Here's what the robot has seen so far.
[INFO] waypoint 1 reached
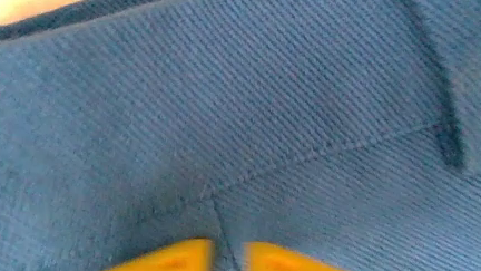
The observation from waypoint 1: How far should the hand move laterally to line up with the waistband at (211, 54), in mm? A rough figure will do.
4 to the left
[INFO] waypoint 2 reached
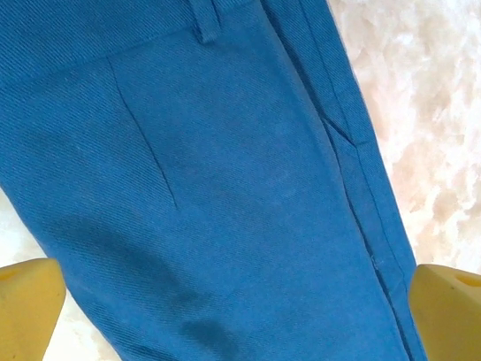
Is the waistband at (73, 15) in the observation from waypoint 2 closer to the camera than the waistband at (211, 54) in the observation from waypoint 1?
No.
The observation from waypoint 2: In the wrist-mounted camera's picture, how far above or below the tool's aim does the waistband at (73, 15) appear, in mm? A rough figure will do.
57 up
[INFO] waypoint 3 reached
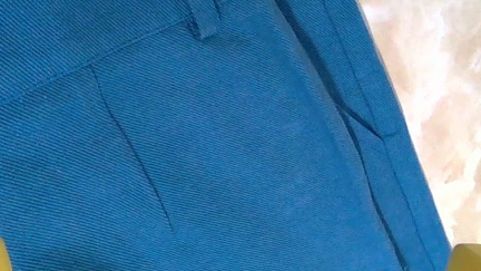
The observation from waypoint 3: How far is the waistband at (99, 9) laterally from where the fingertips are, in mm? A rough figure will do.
58 to the left
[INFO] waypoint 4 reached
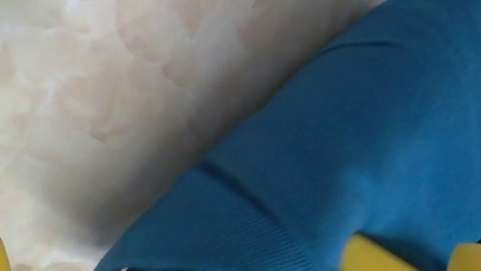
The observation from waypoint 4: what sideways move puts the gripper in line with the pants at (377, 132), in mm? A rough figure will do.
62 to the right
